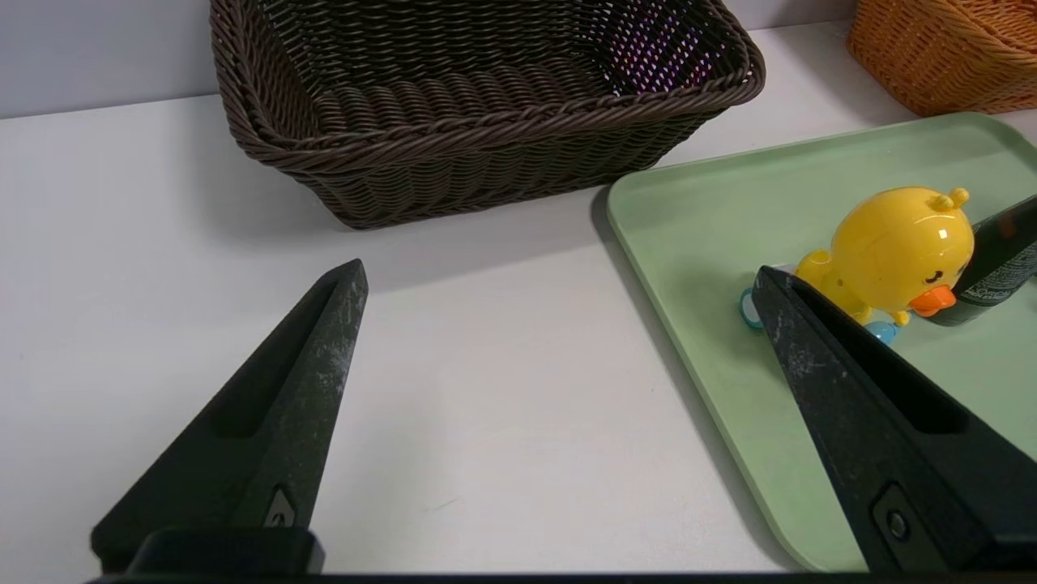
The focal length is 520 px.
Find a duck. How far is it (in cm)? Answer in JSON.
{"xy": [895, 246], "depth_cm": 22.6}
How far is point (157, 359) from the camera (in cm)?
28.4
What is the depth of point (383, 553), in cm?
24.2
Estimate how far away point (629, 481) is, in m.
0.270
